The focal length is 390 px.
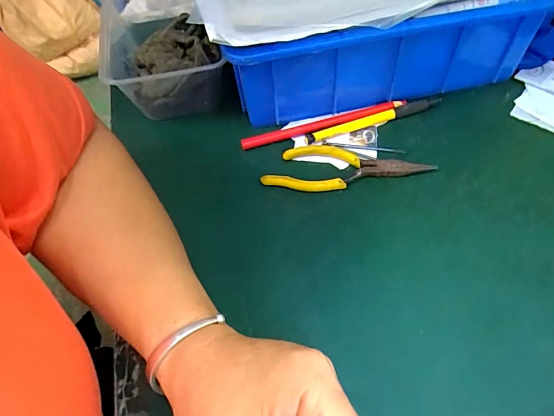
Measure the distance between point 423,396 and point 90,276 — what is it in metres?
0.216

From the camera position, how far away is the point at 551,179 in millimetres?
318

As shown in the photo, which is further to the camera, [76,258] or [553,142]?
[553,142]

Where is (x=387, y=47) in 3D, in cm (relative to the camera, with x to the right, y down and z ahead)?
(9.1, -13.2, 32.0)

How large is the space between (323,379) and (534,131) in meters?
0.319

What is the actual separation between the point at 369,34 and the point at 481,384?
0.262 metres

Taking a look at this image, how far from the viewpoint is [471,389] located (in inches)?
9.24

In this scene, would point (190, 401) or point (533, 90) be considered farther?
point (533, 90)

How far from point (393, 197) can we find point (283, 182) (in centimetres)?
9.3

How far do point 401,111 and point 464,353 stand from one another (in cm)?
22.4

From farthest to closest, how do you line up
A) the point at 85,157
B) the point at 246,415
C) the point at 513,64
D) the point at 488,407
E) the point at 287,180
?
the point at 513,64
the point at 287,180
the point at 85,157
the point at 488,407
the point at 246,415

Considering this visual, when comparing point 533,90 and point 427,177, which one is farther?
point 533,90

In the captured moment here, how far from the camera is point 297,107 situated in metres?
0.365

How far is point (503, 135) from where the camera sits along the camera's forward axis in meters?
0.349

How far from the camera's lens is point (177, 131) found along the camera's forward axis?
0.387 m

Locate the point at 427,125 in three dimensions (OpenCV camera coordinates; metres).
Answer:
(0.143, -0.078, 0.362)

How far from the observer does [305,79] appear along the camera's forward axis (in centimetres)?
33.6

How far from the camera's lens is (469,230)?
0.298 metres

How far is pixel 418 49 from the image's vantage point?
13.00 inches

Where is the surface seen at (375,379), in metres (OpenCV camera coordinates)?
(0.063, 0.110, 0.242)

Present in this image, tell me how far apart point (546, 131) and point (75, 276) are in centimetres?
40.0

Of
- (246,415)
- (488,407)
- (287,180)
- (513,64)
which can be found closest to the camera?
(246,415)

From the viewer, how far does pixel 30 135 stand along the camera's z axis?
0.207 meters
